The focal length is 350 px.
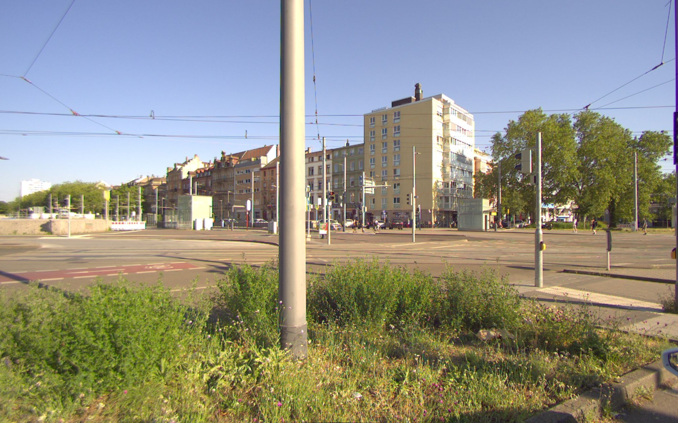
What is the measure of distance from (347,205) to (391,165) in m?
13.4

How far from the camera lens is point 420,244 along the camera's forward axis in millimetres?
18961

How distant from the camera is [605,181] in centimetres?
5433

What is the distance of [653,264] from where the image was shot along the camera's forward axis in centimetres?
1138

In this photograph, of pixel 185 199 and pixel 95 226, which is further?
pixel 185 199

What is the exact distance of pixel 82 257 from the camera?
12.7 meters

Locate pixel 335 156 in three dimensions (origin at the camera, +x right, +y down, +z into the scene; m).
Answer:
(-1.27, -12.43, 78.27)

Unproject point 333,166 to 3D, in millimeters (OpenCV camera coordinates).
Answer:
(-1824, -10400, 79212)

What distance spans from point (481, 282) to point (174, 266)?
8693mm

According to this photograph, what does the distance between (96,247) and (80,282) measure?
10.2m

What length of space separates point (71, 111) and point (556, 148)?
2323 inches

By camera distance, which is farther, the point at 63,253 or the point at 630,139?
the point at 630,139

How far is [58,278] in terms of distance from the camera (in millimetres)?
8345

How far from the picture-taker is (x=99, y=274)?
890 centimetres

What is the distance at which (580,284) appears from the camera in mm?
7914

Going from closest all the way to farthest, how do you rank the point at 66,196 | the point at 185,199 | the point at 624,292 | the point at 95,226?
the point at 624,292, the point at 66,196, the point at 95,226, the point at 185,199

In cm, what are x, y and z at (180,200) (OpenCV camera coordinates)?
(-2060, -166, 4433)

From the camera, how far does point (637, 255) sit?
1388 centimetres

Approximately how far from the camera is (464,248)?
677 inches

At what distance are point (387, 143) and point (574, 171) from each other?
32.0m

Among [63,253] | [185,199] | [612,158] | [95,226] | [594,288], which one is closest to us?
[594,288]

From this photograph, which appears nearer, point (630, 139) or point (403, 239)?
point (403, 239)

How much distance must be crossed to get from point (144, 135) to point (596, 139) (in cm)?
6749
